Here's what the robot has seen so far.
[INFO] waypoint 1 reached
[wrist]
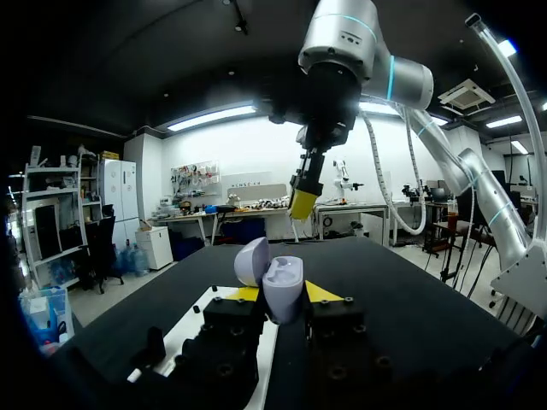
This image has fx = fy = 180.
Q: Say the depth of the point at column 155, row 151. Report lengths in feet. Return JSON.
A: {"result_ft": 9.6}
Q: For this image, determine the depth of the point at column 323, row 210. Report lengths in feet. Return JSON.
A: {"result_ft": 7.5}
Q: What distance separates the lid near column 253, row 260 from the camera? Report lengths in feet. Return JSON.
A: {"result_ft": 0.3}
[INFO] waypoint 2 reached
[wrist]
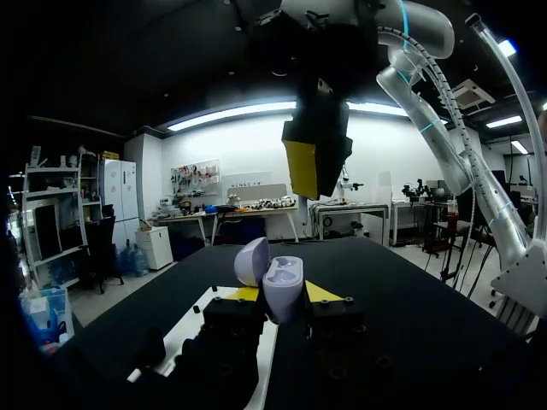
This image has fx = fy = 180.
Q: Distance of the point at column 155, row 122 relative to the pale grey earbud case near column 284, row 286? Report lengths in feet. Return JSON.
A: {"result_ft": 13.4}
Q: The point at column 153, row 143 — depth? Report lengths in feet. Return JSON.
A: {"result_ft": 9.3}
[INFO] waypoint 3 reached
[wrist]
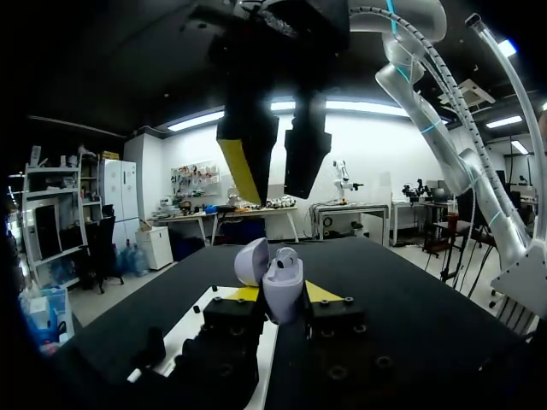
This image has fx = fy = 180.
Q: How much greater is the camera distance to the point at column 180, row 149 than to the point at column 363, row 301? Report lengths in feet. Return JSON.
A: {"result_ft": 9.4}
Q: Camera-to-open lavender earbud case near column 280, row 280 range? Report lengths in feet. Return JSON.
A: {"result_ft": 0.3}
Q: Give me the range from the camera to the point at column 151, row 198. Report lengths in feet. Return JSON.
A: {"result_ft": 9.4}
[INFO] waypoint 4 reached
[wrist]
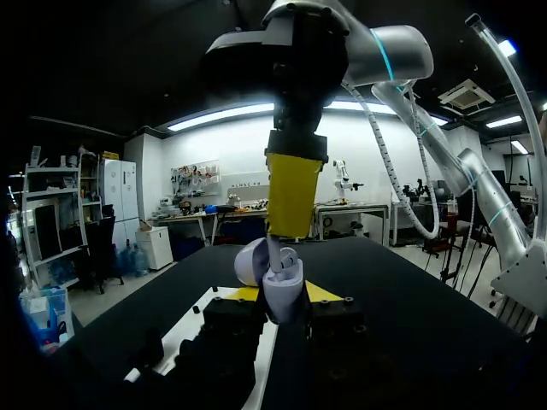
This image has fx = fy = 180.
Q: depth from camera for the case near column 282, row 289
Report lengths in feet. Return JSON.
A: {"result_ft": 0.3}
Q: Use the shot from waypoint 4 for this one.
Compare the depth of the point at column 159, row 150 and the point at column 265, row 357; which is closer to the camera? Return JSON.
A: {"result": "point at column 265, row 357"}
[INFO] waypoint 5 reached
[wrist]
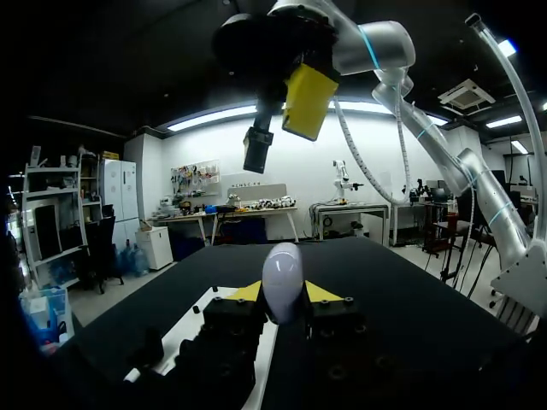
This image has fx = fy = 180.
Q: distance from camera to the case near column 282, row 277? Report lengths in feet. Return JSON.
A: {"result_ft": 0.3}
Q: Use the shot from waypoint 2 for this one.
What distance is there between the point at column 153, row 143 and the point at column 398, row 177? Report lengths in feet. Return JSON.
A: {"result_ft": 16.7}
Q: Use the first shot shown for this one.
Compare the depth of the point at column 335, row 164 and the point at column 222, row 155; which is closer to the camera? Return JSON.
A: {"result": "point at column 335, row 164"}
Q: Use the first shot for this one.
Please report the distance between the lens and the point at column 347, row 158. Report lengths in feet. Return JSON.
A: {"result_ft": 9.9}
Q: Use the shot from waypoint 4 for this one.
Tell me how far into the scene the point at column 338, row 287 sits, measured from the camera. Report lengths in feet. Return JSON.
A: {"result_ft": 1.1}
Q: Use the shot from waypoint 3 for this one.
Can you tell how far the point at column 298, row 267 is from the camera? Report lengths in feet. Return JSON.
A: {"result_ft": 0.4}
